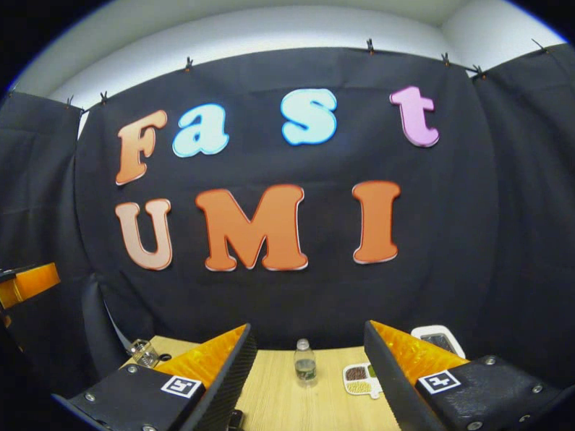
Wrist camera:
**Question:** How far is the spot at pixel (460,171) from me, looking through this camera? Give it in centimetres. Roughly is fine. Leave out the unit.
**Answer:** 62

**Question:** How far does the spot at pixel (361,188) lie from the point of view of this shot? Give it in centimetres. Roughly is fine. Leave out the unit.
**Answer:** 64

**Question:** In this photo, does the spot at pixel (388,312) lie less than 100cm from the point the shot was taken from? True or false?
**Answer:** True

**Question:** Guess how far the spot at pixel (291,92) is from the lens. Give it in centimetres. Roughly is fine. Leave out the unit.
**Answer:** 64

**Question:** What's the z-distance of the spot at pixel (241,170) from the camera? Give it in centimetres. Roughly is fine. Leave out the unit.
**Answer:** 68

